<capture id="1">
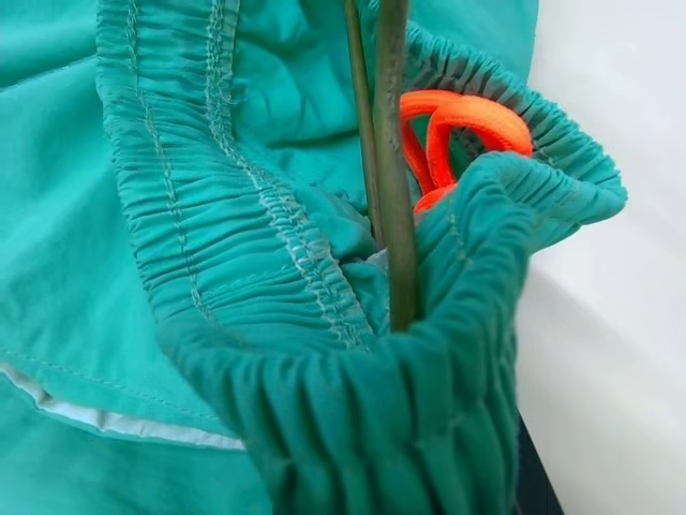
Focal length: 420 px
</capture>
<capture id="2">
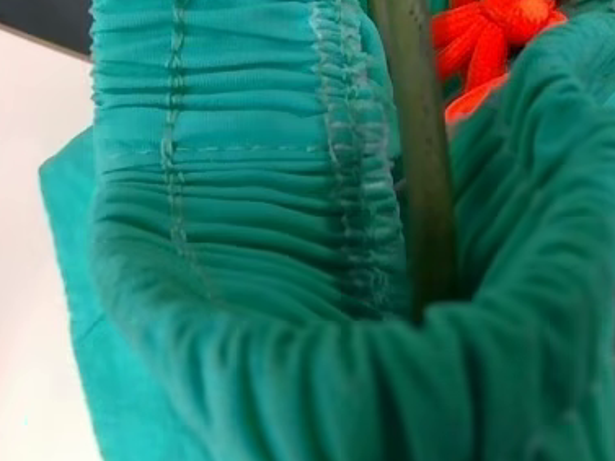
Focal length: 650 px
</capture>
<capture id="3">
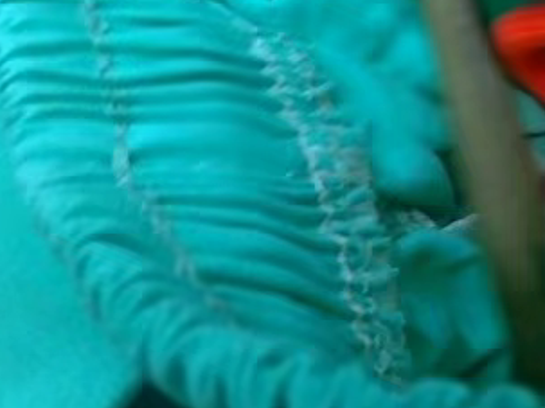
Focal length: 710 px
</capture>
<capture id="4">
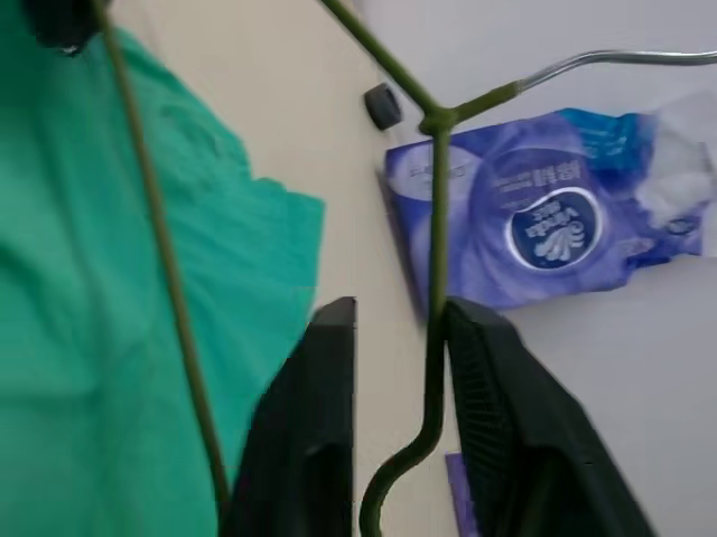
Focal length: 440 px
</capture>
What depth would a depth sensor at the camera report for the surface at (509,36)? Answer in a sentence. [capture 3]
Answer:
The surface at (509,36) has a depth from the camera of 3.2 inches.
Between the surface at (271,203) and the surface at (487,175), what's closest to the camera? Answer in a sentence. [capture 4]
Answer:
Between the surface at (271,203) and the surface at (487,175), the one that comes first in depth is the surface at (271,203).
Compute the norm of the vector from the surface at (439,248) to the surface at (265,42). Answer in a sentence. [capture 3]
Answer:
The 3D distance between the surface at (439,248) and the surface at (265,42) comes to 1.4 inches.
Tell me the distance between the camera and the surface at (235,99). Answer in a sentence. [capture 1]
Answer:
From the lens, the surface at (235,99) is about 4.2 inches away.
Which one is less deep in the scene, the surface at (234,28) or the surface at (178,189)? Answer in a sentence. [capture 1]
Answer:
Of the surface at (234,28) and the surface at (178,189), the camera is closer to the surface at (178,189).
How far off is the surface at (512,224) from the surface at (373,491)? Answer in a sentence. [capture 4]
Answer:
The segment joining the surface at (373,491) and the surface at (512,224) has a length of 19.1 inches.
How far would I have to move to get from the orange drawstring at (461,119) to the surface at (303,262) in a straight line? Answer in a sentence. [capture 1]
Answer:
As the crow flies, the orange drawstring at (461,119) to the surface at (303,262) is 1.8 inches.
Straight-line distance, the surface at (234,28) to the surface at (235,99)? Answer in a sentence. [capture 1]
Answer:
Measured point to point, the surface at (234,28) and the surface at (235,99) are 0.7 inches apart.
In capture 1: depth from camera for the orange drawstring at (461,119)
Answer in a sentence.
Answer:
The orange drawstring at (461,119) lies at roughly 3.5 inches from the camera.
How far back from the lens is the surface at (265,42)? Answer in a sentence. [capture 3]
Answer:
Along the camera's viewing axis, the surface at (265,42) is 3.7 inches out.
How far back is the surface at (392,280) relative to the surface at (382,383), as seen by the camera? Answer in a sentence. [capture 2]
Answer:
Along the viewing axis, the surface at (392,280) lies beyond the surface at (382,383) by 1.2 inches.
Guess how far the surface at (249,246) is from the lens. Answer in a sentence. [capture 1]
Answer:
The range from the camera to the surface at (249,246) is 3.1 inches.
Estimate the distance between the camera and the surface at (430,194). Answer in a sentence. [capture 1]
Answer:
The estimated depth of the surface at (430,194) from the camera is 3.7 inches.
